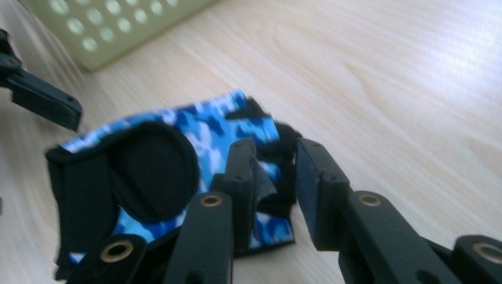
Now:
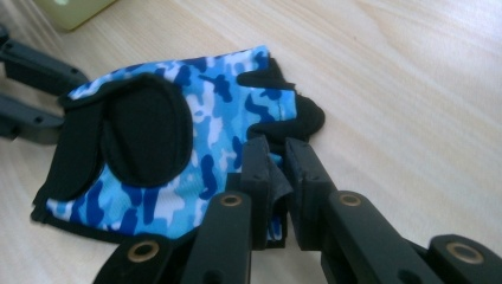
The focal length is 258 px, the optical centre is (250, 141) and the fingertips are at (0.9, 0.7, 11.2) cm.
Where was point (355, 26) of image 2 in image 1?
[343, 84]
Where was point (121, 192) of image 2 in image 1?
[143, 230]
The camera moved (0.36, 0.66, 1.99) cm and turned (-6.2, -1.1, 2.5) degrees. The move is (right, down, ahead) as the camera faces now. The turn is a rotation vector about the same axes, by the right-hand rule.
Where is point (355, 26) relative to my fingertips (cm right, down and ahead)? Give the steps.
Same point in image 1: (343, 84)
Lens distortion: small
Without the rotation = (343, 84) rotated by (6.2, 1.1, -2.5) degrees = (348, 49)
Parallax in y = 49 − 26 = 23 px
Pixels from centre = 49 − 141 = -92 px
Depth = (focal length × move down − pixels from centre × move ahead) / parallax = (258 × 0.66 − (-92) × 1.99) / 23 = (170.28 − (-183.08)) / 23 = 353.36 / 23 = 15.4 cm
Right of the camera = (x − centre x) × depth / focal length = (355 − 250) × 15.4 / 258 = 6.3 cm
Down from the camera = (y − centre y) × depth / focal length = (26 − 141) × 15.4 / 258 = -6.9 cm
From the fingertips = (right, down, depth) − fingertips = (6.3, -6.9, 15.4) − (0.9, 0.7, 11.2) = (5.4, -7.6, 4.2) cm
Is that point where the fingertips would close? no
